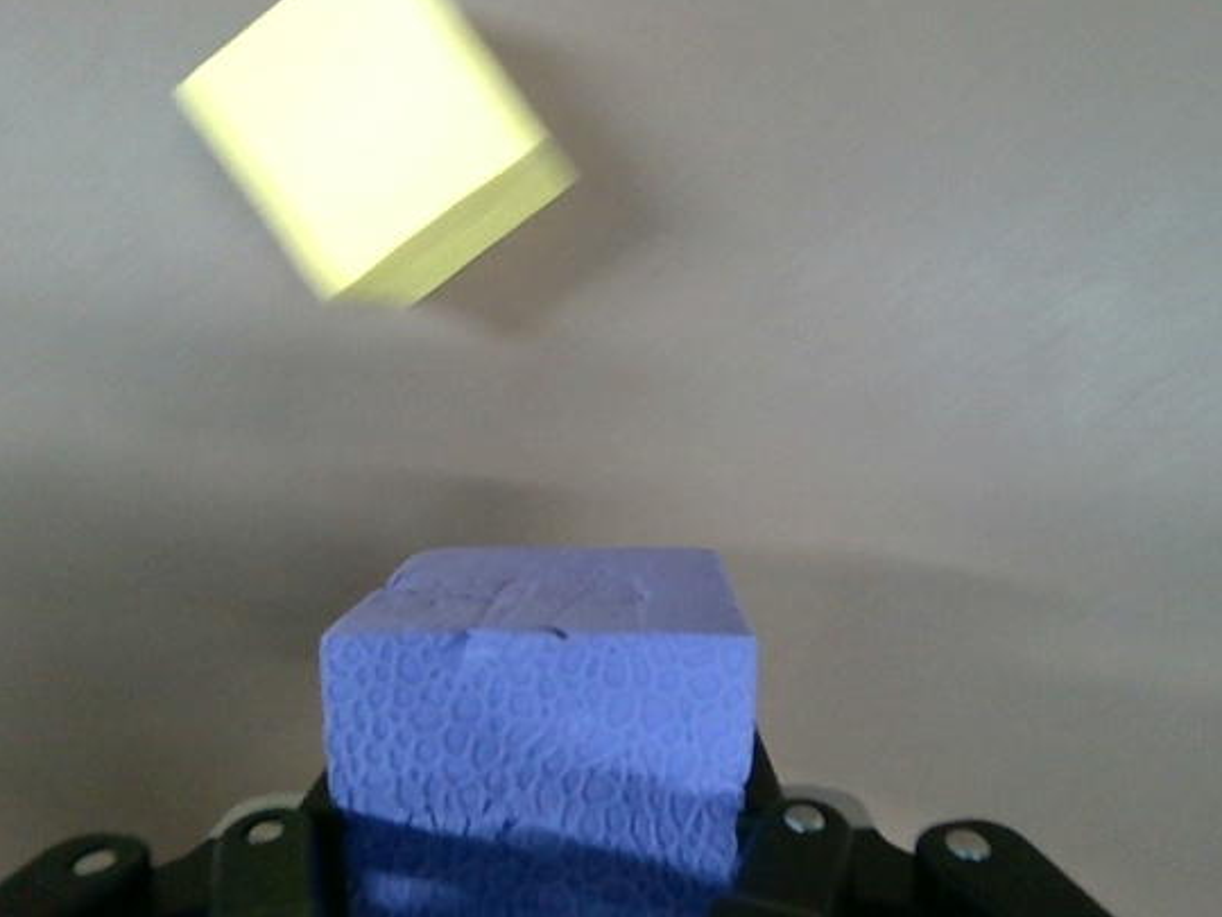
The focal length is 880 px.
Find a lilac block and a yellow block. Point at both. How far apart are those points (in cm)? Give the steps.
Lilac block: at (537, 709), depth ≈ 11.2 cm
Yellow block: at (367, 121), depth ≈ 19.7 cm
Gap in the image plane ≈ 11.4 cm
Depth gap = 19.7 - 11.2 = 8.5 cm
Straight-line distance = sqrt(gap in the image plane^2 + depth gap^2) = sqrt(11.4^2 + 8.5^2) = 14.2 cm
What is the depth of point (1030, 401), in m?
0.25
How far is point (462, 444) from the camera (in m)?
0.26
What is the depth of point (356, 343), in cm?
26.5
